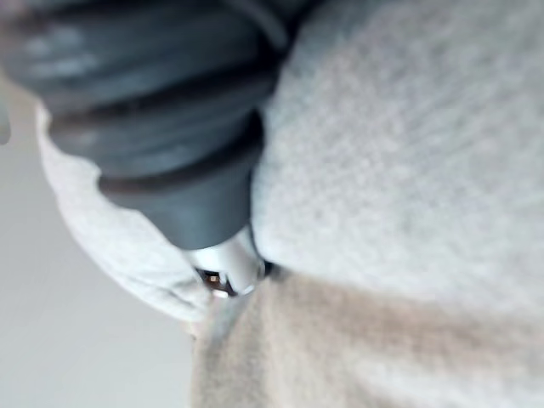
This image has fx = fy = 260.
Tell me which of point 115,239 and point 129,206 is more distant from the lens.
point 115,239

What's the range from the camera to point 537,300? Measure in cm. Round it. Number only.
4

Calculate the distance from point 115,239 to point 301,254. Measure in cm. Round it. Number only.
6

